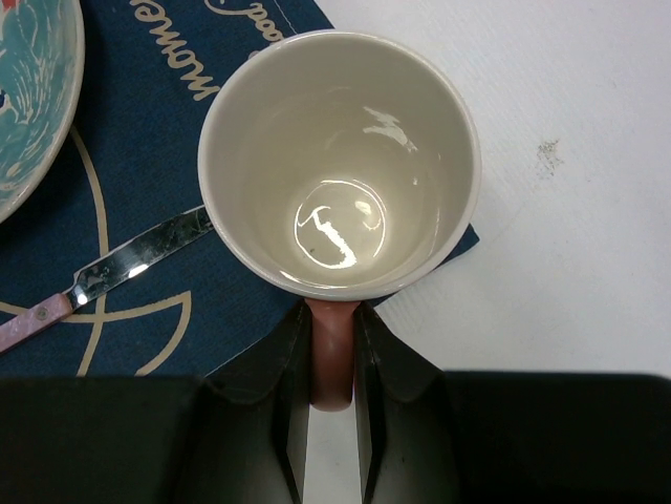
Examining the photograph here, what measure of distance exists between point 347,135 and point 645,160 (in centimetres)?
18.5

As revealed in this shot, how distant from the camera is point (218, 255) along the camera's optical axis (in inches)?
8.47

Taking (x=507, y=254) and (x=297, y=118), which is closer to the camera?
(x=297, y=118)

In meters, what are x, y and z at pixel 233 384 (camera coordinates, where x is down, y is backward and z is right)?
(0.024, -0.074, -0.018)

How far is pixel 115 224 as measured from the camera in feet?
0.70

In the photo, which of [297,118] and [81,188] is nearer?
[297,118]

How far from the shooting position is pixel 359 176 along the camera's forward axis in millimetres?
165

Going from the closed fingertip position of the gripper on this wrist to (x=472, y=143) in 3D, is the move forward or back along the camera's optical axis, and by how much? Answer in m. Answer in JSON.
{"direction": "back", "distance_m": 0.027}

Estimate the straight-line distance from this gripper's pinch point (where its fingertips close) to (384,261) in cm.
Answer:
2.8

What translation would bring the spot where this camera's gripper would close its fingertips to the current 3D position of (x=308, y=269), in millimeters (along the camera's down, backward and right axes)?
(-13, -16, -9)

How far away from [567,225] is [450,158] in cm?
13.1

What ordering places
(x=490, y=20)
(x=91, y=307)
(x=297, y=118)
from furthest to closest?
(x=490, y=20), (x=91, y=307), (x=297, y=118)

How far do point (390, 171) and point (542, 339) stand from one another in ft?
0.44

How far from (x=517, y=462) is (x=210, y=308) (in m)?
0.20

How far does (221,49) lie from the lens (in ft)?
0.73

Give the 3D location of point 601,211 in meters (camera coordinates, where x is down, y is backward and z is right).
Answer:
(-0.021, -0.225, 0.148)

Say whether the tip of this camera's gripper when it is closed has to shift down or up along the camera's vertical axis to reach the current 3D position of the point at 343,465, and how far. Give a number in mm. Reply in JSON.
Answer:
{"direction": "down", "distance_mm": 90}

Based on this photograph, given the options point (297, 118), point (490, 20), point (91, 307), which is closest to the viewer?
point (297, 118)

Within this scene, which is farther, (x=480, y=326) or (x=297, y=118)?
(x=480, y=326)

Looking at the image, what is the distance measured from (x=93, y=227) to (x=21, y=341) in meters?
0.07

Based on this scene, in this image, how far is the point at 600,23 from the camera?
233mm

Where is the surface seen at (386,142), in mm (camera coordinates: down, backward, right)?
(-39, -150, 20)

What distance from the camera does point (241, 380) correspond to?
0.08 m

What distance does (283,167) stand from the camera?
154 millimetres

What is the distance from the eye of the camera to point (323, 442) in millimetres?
212

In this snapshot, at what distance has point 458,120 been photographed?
12.4 cm

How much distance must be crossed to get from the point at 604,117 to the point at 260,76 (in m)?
0.20
